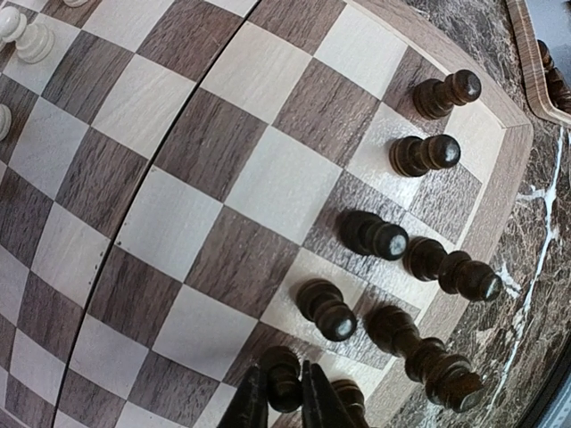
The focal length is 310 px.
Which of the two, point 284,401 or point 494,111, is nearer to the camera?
point 284,401

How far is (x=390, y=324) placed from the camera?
0.102 metres

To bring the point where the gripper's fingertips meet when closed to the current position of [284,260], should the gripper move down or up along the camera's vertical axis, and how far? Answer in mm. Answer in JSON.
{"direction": "up", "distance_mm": 38}

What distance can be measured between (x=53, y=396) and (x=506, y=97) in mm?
255

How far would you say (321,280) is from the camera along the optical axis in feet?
0.348

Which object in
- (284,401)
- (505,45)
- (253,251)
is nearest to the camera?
(284,401)

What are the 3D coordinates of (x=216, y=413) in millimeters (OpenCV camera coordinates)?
(-25, 81, 106)

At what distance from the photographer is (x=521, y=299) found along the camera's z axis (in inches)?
6.02

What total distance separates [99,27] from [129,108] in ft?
0.130

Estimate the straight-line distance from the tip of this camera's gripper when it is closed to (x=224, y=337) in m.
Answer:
0.026

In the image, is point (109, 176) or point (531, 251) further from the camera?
point (531, 251)

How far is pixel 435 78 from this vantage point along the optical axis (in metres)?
0.106

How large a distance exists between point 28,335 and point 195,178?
0.332 feet

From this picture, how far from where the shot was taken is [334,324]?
8.1cm

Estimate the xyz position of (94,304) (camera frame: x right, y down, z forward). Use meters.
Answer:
(-0.068, 0.033, 0.096)

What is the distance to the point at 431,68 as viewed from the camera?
0.106 meters

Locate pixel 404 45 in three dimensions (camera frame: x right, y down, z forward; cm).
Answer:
(5.1, -6.9, 10.4)

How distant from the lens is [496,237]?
0.117 m

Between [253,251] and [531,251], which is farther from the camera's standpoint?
[531,251]

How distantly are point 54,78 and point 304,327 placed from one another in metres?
0.135

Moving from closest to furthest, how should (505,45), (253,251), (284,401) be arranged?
(284,401), (253,251), (505,45)

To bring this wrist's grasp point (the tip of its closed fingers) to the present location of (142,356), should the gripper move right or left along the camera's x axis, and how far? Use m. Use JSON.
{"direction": "left", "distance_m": 0.054}

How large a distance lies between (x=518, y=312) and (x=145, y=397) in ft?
0.725

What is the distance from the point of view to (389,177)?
107mm

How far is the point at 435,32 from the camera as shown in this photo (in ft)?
0.344

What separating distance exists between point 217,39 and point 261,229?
2.72 inches

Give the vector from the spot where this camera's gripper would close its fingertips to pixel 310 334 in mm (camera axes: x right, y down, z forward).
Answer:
(10, -9, 16)
